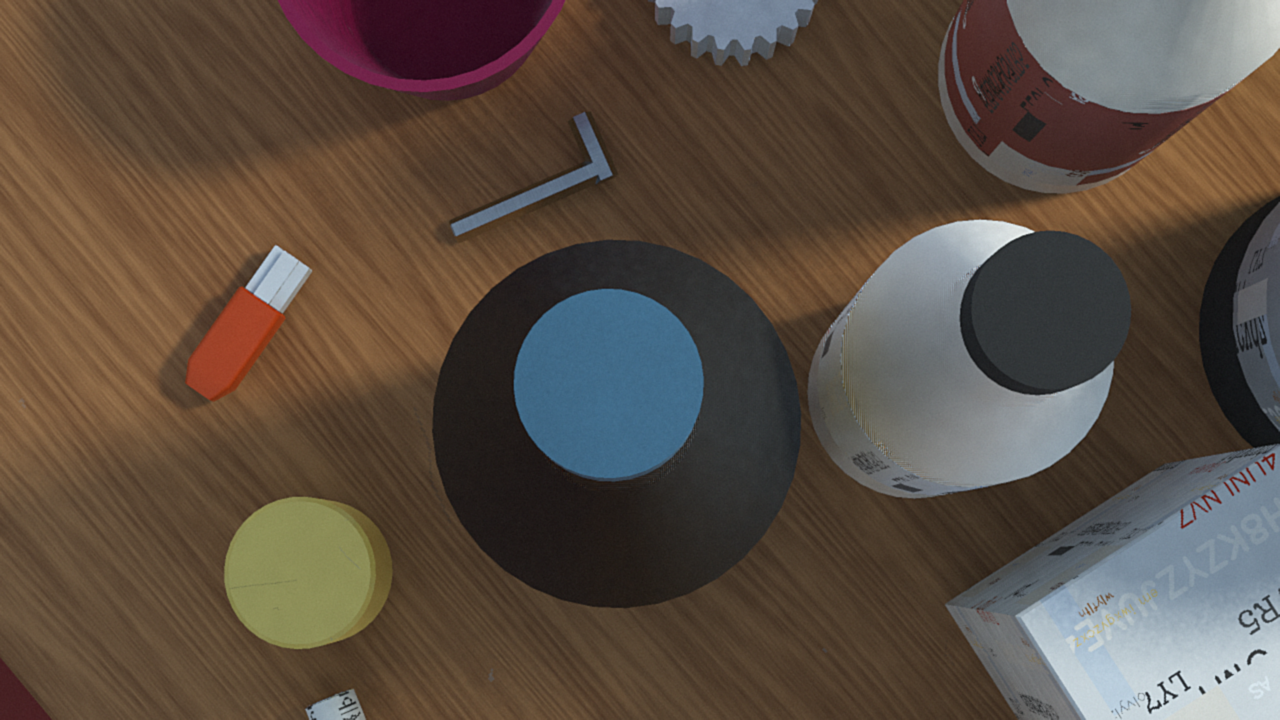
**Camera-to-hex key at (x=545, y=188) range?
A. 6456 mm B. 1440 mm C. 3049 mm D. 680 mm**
D

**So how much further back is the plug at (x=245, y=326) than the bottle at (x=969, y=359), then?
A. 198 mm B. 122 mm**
A

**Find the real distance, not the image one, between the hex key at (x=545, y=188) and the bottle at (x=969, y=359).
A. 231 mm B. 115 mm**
A

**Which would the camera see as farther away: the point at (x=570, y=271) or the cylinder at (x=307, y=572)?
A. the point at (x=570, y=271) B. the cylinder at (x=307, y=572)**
B

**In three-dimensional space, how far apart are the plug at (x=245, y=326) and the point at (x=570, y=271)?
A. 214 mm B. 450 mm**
A

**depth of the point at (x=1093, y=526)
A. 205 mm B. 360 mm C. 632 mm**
C

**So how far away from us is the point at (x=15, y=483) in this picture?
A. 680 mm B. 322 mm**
A

